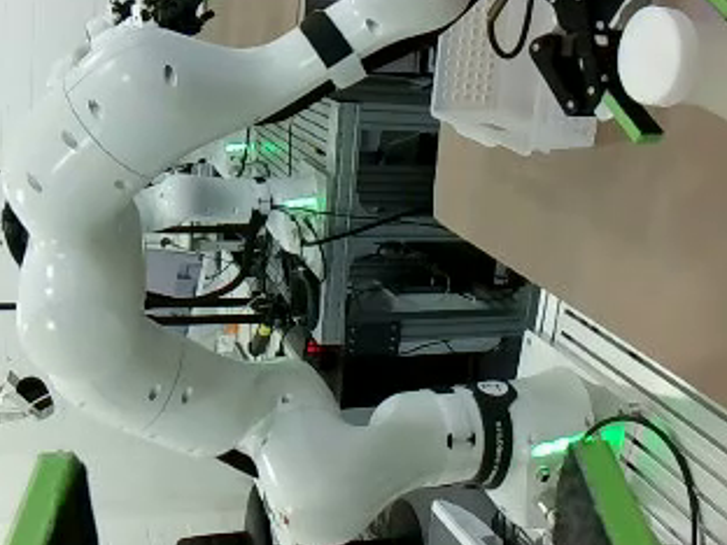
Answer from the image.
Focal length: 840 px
**Question:** How far back from the lens is the point at column 59, row 182? Roughly is fine.
**Answer:** About 63 cm

**Question:** Work out how far the point at column 299, row 185 is from the camera's viewpoint. Roughly is fine.
**Answer:** About 200 cm

**Question:** Let me know the depth of the point at column 364, row 450. Roughly is fine.
**Answer:** About 84 cm

**Question:** Depth to the point at column 238, row 173, please. Roughly is fine.
**Answer:** About 258 cm

**Question:** How far back from the lens is the point at column 483, row 75? Roughly is fine.
**Answer:** About 88 cm

**Question:** what is distance between the point at column 59, row 182 and the point at column 364, row 450
Roughly is fine.
**Answer:** About 41 cm

**Question:** how far apart the point at column 57, row 122 and the point at column 238, row 173
Roughly is fine.
**Answer:** About 197 cm

**Question:** Please tell me the depth of the point at column 57, row 122 as seen from the camera. Roughly is fine.
**Answer:** About 63 cm

